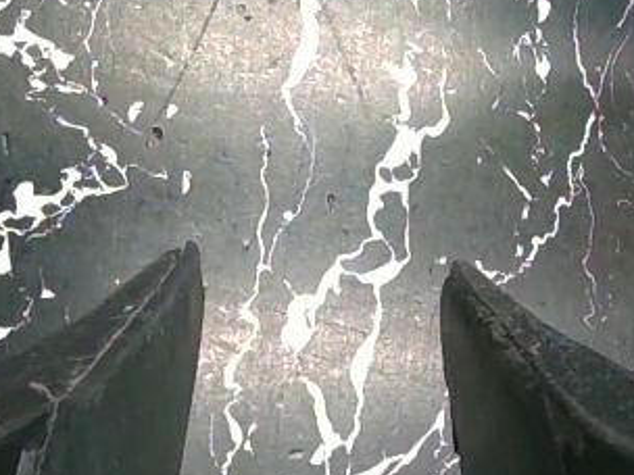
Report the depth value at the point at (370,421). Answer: Roughly 30.2 cm.
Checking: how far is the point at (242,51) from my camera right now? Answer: Roughly 27.0 cm.
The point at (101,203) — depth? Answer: Roughly 26.4 cm.
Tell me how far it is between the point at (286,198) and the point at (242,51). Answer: Roughly 5.2 cm.
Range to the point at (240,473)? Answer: Roughly 29.1 cm.
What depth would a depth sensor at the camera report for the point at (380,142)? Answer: Roughly 28.8 cm.
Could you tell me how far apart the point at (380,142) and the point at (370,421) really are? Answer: Roughly 10.1 cm.
